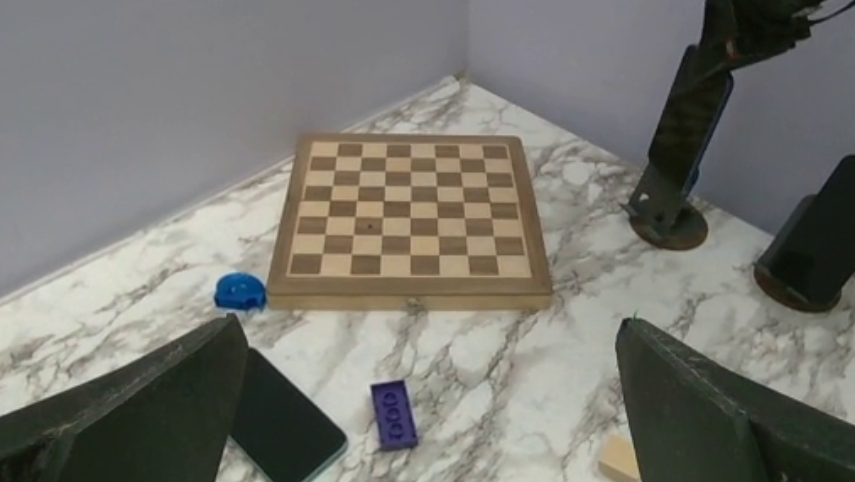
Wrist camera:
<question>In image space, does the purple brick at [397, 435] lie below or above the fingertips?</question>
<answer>below</answer>
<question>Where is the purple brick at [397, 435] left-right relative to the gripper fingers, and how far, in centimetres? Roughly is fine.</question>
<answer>4 centimetres left</answer>
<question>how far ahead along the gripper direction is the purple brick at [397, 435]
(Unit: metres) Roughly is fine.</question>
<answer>0.16 metres</answer>
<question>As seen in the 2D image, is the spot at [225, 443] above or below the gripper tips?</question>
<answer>below</answer>
